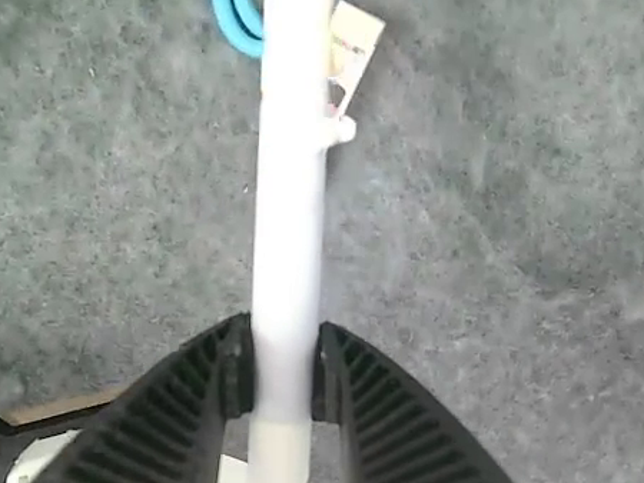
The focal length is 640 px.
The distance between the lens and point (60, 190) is 220 mm.
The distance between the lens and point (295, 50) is 118 mm.
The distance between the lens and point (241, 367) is 120 mm.
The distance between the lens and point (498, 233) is 230 mm.
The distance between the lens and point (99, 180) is 219 mm.
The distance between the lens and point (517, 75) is 215 mm.
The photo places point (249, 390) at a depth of 126 mm.
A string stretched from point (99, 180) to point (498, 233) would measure 140 mm.
